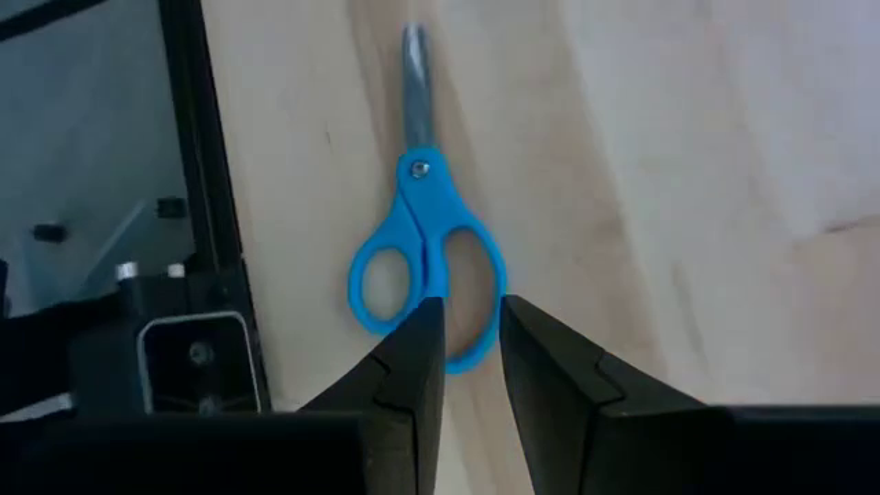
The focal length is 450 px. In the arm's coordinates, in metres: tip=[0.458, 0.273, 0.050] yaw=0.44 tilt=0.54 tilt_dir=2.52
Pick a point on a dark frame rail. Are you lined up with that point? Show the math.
Dark frame rail: at (206, 206)
Where the gripper would land: (505, 312)
Offset right in the picture ≈ -0.121 m
Offset up in the picture ≈ 0.041 m
Picture right, in the arm's axes = (cos(yaw), sin(yaw)) = (cos(0.44), sin(0.44)) = (0.905, 0.426)
Picture up, in the arm's axes = (-sin(yaw), cos(yaw)) = (-0.426, 0.905)
Move = offset right × picture right + offset up × picture up = -0.121 × (0.905, 0.426) + 0.041 × (-0.426, 0.905) = (-0.127, -0.014) m
Target = tip + move = (0.458, 0.273) + (-0.127, -0.014) = (0.331, 0.259) m
Distance to move = √((-0.127)² + (-0.014)²) = 0.128 m
Lined up (within 0.02 m)? 0.128 ≥ 0.02, so no
